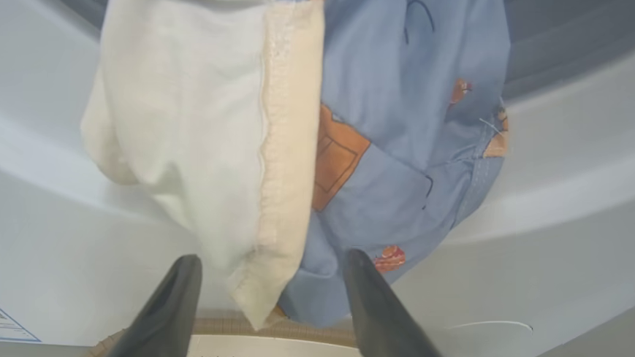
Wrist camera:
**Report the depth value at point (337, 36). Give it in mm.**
Close to 124 mm.

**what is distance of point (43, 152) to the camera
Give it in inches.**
About 6.0 in from the camera.

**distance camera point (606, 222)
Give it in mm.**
It's roughly 213 mm from the lens.

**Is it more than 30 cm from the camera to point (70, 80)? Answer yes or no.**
No

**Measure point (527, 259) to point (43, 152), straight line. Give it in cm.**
Straight line: 27.9 cm.

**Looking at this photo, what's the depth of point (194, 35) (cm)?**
11.3 cm, roughly.

